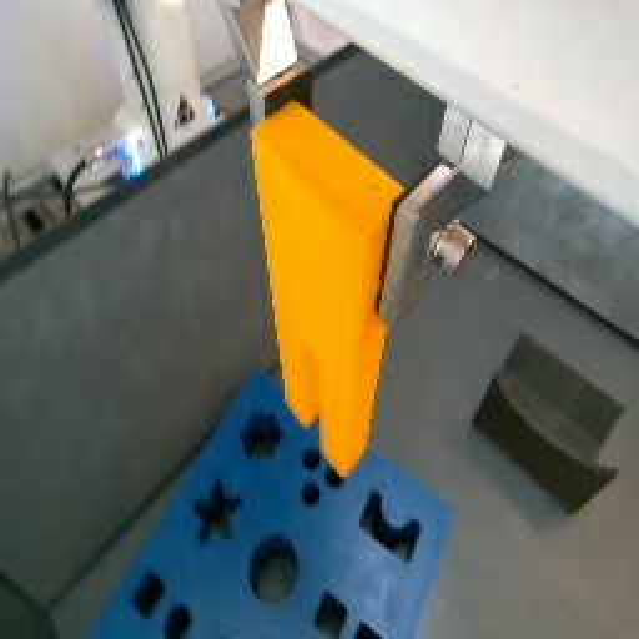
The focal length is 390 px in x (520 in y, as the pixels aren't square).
What distance separates pixel <497, 340> from pixel <283, 323> in cm? Just the number.
42.3

Range to pixel <300, 473> in cm? Just the number.
37.7

Okay, pixel <283, 323> versus pixel <41, 108>: which one's closer to the camera?
pixel <283, 323>

What's the straight distance from pixel <300, 473> over to pixel <340, 510> in cm? Just the number.
4.6

